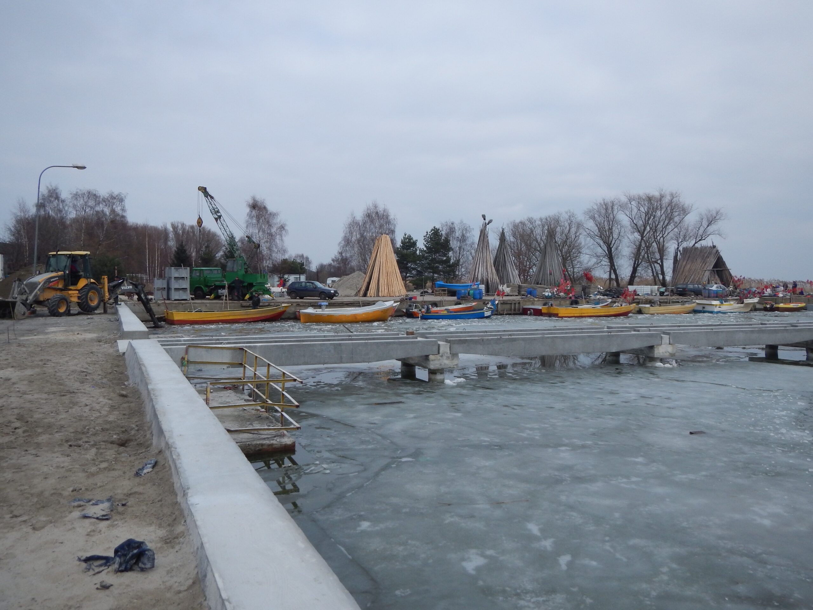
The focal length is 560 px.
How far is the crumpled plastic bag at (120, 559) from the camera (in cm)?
279.1
